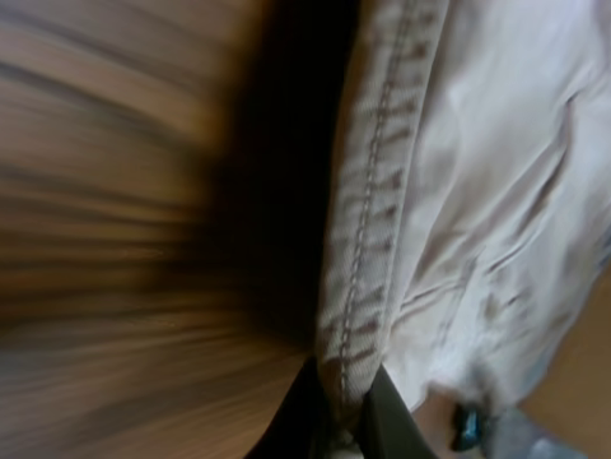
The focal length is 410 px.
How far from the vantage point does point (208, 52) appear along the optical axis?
3.19 inches

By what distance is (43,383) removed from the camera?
0.277 ft

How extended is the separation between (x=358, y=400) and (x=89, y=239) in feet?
0.190

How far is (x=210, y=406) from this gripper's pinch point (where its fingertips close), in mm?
50

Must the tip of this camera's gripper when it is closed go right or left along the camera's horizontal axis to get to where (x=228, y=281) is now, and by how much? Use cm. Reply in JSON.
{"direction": "left", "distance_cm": 2.8}

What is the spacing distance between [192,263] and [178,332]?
0.019 meters

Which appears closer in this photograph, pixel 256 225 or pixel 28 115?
pixel 28 115

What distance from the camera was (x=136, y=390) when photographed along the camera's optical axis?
0.102 meters

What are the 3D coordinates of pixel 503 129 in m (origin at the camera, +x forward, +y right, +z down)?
(0.179, 0.090, -0.045)

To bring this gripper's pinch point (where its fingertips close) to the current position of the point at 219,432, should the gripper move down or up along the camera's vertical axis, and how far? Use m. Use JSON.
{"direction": "down", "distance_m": 0.031}

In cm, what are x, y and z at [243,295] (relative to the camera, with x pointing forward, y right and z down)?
(11.6, -1.7, 1.8)

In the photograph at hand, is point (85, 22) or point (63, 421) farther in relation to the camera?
point (63, 421)

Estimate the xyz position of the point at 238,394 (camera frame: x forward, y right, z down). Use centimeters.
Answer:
(13.3, -2.1, 5.2)

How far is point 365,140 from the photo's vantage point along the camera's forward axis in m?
0.086

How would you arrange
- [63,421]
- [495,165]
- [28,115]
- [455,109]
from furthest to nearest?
[495,165], [455,109], [63,421], [28,115]

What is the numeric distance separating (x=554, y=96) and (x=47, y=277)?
0.771 ft

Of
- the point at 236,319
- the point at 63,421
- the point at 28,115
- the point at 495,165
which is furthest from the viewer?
the point at 495,165

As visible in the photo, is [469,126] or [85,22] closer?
[85,22]

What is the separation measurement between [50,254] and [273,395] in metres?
0.096

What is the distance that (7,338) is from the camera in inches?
3.00

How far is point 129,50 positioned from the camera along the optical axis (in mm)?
71

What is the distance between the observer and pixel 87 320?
86 millimetres

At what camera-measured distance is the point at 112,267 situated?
0.278ft

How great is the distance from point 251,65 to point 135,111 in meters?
0.026

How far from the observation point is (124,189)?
8.0cm

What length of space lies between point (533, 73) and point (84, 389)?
0.687ft

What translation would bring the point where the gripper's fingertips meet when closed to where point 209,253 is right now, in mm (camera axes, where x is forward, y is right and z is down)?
(6, -31, -28)
